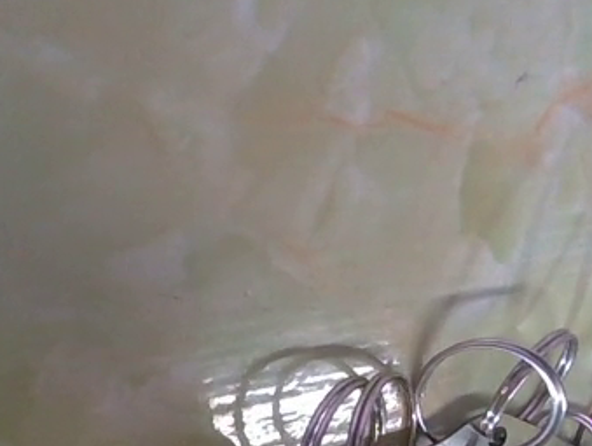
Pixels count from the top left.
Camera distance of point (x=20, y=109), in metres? 0.08 m
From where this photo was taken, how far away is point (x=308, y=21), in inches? 4 in
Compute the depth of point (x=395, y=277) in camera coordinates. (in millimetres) 108 mm
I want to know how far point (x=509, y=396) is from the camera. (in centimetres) 12 cm
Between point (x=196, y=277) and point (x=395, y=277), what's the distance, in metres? 0.03 m
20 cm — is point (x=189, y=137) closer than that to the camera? yes
